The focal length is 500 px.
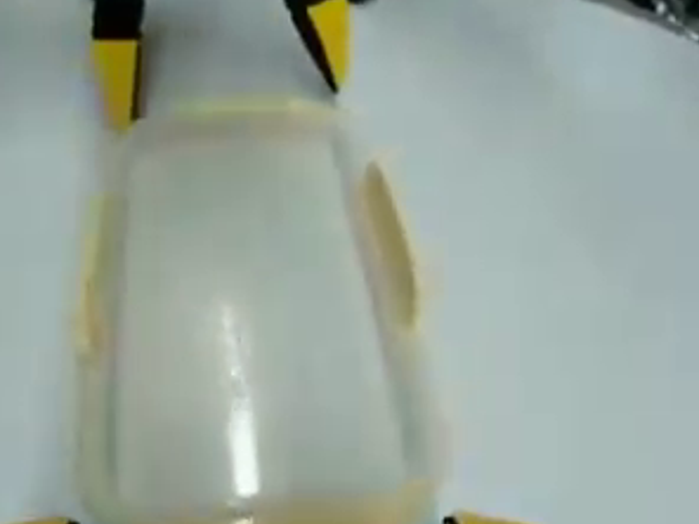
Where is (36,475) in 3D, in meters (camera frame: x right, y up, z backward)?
(-0.093, -0.066, -0.121)

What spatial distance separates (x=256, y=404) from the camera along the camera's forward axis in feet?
0.50

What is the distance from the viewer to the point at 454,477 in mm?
149

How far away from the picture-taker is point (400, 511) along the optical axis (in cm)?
13.9

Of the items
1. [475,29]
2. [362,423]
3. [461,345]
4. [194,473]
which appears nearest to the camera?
[194,473]

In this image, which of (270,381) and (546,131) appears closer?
(270,381)

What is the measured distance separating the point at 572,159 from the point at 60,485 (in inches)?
11.60

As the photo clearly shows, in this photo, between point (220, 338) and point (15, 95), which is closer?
point (220, 338)

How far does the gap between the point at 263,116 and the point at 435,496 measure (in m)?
0.19

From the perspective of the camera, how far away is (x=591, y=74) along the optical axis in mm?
360

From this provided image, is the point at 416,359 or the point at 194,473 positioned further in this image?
the point at 416,359

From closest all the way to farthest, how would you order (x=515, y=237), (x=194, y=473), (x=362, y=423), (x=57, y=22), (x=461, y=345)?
1. (x=194, y=473)
2. (x=362, y=423)
3. (x=461, y=345)
4. (x=515, y=237)
5. (x=57, y=22)

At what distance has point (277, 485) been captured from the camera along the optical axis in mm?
137

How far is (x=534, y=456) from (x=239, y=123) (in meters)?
0.19

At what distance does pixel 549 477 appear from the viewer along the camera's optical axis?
155 mm

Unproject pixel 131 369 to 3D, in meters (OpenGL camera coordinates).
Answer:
(-0.070, -0.035, -0.149)

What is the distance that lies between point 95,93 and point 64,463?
0.20 m

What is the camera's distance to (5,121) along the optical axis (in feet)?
0.69

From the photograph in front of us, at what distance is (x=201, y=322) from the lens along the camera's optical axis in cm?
16.5

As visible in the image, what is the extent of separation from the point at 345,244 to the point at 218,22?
0.20m

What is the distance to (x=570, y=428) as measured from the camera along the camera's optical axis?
168mm

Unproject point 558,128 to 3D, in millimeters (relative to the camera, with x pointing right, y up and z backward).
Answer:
(134, 83, -289)

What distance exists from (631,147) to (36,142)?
36.2 centimetres
